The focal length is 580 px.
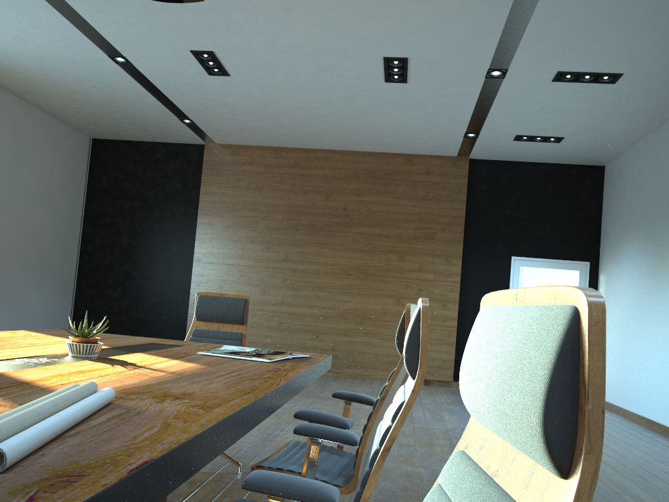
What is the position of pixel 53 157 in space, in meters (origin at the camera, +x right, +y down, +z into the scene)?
(-4.46, -1.90, 9.20)

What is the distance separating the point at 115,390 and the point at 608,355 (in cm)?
824

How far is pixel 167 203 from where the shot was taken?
392 inches

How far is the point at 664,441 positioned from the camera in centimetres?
603

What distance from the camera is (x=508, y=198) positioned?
9.33 meters

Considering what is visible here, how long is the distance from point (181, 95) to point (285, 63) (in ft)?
6.41

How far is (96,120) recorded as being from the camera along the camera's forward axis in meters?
9.10

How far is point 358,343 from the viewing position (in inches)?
368

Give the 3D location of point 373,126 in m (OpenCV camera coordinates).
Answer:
(0.55, -2.15, 8.23)

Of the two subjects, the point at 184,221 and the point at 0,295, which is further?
the point at 184,221

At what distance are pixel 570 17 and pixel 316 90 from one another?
10.1 feet

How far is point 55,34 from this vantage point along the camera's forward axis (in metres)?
6.13

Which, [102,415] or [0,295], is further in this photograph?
[0,295]

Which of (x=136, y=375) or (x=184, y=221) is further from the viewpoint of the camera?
(x=184, y=221)

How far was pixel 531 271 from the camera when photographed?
9.24 meters

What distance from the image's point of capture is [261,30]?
5.63 m

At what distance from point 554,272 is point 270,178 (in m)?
4.88

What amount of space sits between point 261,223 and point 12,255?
3.72m

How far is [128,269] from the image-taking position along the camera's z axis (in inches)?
392

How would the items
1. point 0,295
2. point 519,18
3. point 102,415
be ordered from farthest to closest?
point 0,295 > point 519,18 > point 102,415

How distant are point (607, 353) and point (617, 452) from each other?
354cm

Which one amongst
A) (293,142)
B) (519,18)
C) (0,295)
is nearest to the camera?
(519,18)

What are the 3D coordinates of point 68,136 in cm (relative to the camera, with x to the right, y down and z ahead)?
(-439, -233, 953)
